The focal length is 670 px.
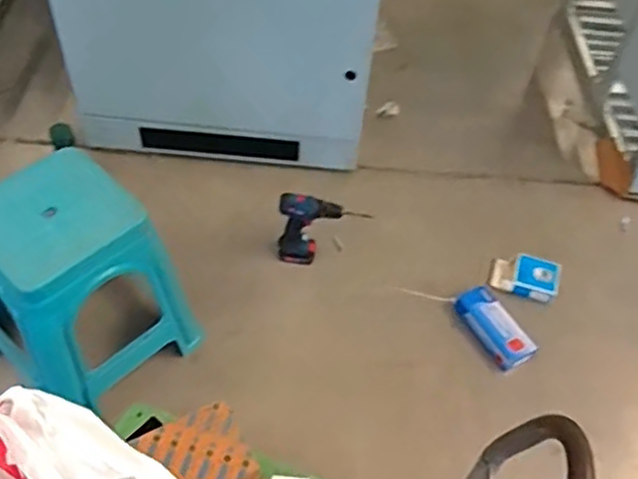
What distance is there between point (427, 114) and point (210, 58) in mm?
728

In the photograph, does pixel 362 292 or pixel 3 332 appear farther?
pixel 362 292

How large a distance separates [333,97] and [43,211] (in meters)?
0.813

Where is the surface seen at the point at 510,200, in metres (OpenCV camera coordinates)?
(0.538, -0.111, 1.878)

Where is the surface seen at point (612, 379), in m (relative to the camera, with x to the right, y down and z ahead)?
(0.678, 0.323, 1.553)

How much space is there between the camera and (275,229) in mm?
1741

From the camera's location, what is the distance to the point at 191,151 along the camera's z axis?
6.084 feet

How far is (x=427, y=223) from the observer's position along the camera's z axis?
70.65 inches

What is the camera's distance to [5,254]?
122.1cm

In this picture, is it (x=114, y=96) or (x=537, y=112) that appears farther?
(x=537, y=112)

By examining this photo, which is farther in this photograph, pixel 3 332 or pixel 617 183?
pixel 617 183

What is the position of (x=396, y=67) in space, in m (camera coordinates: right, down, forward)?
(0.251, -0.555, 2.141)

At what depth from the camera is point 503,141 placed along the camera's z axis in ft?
6.622

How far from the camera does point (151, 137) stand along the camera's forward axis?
1.825m

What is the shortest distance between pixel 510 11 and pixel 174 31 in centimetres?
133.7

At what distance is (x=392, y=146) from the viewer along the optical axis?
1.944 m

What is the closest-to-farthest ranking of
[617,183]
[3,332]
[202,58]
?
[3,332], [202,58], [617,183]

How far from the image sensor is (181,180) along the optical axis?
1.870 m

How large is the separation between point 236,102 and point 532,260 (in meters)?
0.874

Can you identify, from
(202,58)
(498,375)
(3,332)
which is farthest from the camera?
(202,58)

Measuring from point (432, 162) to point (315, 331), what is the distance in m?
0.644

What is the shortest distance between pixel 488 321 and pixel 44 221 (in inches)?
39.42

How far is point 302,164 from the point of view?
184.4 centimetres
